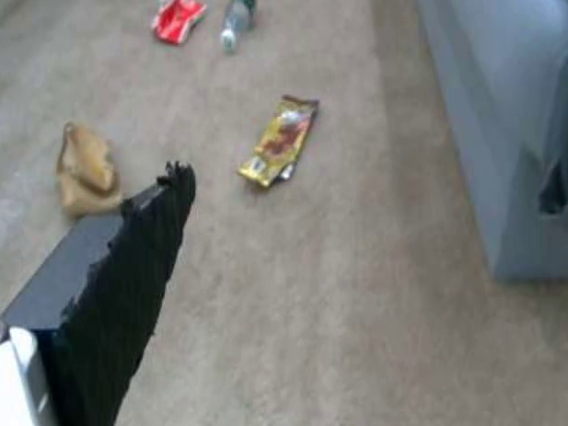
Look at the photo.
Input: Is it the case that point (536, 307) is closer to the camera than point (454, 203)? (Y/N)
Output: Y
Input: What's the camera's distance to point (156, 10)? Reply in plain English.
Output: It's about 121.4 centimeters away.
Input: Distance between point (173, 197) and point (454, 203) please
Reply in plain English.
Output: Best guess: 63.6 centimeters.
